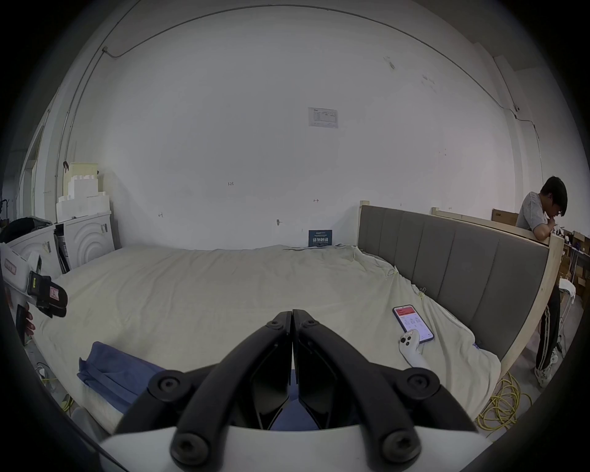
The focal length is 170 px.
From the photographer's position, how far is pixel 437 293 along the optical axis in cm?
44.2

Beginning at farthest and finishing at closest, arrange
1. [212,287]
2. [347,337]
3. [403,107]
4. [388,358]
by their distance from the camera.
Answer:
[403,107] > [212,287] > [347,337] > [388,358]

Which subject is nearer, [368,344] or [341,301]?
[368,344]

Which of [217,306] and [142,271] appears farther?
[142,271]

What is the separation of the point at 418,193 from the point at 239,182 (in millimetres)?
1485

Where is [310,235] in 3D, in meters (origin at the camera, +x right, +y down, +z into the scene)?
(0.113, -0.010, 1.273)

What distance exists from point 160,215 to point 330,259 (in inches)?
53.03

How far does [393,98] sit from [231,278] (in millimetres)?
1836

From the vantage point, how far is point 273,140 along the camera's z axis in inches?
43.59

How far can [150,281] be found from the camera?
608mm

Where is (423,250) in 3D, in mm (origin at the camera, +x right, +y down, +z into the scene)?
(476, 52, 537)

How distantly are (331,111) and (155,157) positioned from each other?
4.789ft

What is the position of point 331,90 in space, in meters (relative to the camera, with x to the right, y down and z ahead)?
(0.281, -1.137, 1.031)

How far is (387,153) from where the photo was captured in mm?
1174

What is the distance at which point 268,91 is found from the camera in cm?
100.6

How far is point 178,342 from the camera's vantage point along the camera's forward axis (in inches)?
13.45

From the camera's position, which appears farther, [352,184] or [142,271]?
[352,184]

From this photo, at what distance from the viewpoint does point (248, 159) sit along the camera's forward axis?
112.4cm

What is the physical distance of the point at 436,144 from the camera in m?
1.165

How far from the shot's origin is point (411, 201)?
1.277m

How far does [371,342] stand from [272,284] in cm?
43.5

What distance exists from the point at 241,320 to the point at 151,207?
1326 mm

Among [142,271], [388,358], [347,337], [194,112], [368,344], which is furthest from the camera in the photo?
[194,112]
